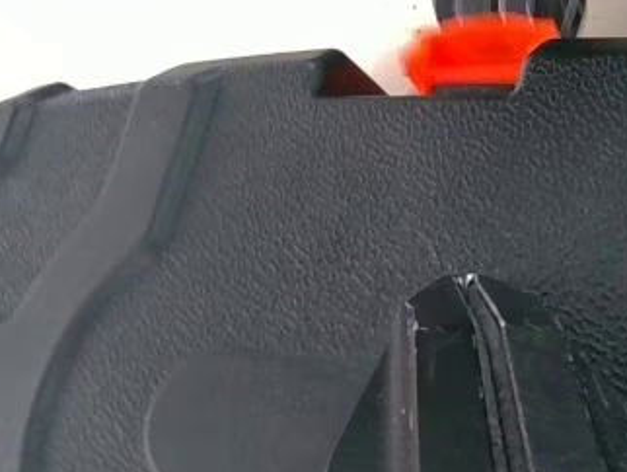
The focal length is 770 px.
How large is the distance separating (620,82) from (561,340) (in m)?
0.053

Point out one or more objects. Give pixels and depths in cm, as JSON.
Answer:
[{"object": "black tool case", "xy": [367, 318], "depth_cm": 11.8}]

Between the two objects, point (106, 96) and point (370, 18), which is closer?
point (106, 96)

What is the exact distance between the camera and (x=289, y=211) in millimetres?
133

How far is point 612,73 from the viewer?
0.377 feet

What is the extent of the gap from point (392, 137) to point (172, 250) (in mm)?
45

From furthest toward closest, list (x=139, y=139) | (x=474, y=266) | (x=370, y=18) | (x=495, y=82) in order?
1. (x=370, y=18)
2. (x=139, y=139)
3. (x=495, y=82)
4. (x=474, y=266)

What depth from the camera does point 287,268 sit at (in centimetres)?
12.8

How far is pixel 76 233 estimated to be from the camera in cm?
16.3

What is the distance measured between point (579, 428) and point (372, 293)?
0.057 metres

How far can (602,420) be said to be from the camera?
2.71 inches

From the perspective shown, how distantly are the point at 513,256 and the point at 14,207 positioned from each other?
0.121 metres

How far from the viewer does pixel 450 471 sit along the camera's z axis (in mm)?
62

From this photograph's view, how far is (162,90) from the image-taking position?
0.538 feet

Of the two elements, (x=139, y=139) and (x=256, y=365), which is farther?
(x=139, y=139)

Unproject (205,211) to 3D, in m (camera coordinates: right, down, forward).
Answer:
(-0.019, -0.004, 0.143)

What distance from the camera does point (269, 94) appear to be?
0.148 metres

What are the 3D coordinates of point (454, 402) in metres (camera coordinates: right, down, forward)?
(0.013, 0.015, 0.068)
